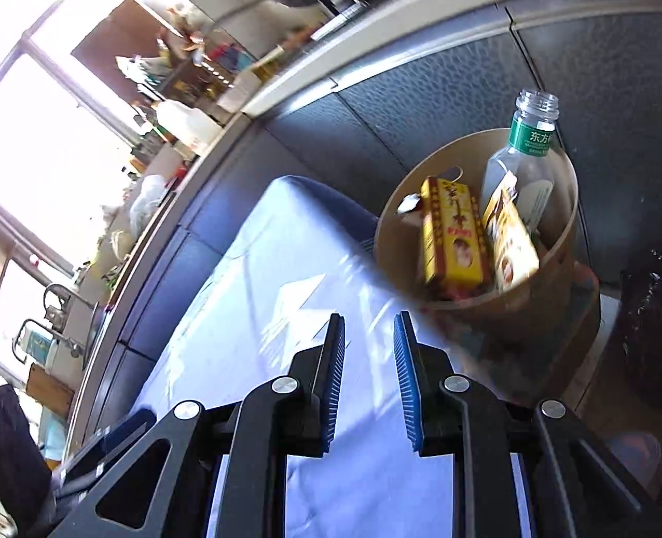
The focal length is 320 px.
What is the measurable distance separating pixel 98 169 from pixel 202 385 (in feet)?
4.080

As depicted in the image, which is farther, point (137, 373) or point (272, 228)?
point (137, 373)

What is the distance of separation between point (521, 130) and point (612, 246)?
406mm

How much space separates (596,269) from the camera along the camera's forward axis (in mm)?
495

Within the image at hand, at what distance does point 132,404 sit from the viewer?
77.8cm

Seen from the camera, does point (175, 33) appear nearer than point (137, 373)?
No

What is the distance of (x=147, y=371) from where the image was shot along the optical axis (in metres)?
0.794

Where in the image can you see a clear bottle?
(531, 157)

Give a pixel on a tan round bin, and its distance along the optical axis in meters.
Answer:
[565, 266], 0.211 meters

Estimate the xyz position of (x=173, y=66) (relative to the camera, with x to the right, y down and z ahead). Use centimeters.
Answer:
(-63.4, -75.3, 93.5)

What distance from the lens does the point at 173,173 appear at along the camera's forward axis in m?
1.146

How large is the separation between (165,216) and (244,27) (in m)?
0.768

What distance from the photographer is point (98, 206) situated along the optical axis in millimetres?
1064

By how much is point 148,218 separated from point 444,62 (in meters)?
1.141

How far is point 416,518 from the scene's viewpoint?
13.8cm

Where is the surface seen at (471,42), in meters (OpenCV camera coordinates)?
(0.161, -0.268, 0.281)

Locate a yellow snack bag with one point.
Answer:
(510,239)

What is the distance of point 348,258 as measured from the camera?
28.3cm

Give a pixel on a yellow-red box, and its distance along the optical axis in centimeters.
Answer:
(453, 235), 28.0 centimeters

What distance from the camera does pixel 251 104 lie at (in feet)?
2.412

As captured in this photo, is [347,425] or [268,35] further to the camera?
[268,35]
